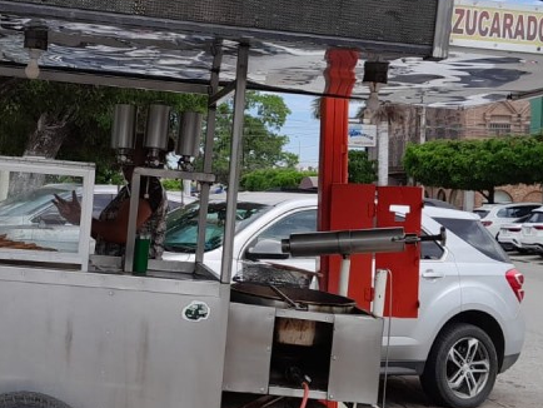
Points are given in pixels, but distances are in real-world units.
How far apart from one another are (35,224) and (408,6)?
82.4 inches

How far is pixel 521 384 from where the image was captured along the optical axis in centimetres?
1025

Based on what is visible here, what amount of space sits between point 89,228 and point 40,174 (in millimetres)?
368

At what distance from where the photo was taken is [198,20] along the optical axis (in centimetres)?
404

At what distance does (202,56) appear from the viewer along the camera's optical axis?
5.39 m

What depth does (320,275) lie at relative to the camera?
6541 millimetres

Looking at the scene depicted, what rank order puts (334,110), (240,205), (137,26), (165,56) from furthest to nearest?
(240,205), (334,110), (165,56), (137,26)

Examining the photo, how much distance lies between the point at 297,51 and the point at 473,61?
3.19 ft

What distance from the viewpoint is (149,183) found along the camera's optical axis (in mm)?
6208

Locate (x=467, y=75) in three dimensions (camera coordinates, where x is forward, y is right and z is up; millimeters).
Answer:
(5589, 1127, 743)

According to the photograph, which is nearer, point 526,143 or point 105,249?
point 105,249

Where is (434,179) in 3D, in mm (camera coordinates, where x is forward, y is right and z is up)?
(43620, 7324, 1112)

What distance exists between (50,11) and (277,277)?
2.67m

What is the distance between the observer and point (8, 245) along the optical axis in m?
4.50

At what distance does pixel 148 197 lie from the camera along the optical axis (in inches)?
245

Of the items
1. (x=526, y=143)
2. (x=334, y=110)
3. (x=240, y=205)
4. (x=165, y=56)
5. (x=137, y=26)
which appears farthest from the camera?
(x=526, y=143)

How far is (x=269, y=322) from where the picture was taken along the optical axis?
4713 millimetres

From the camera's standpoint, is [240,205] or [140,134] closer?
[140,134]

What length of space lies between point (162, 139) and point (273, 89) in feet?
4.12

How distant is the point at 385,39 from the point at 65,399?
2.19 metres

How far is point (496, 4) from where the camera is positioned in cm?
440

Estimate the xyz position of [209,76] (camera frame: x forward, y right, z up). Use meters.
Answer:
(6.31, -0.41, 0.85)

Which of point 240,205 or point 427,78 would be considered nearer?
point 427,78
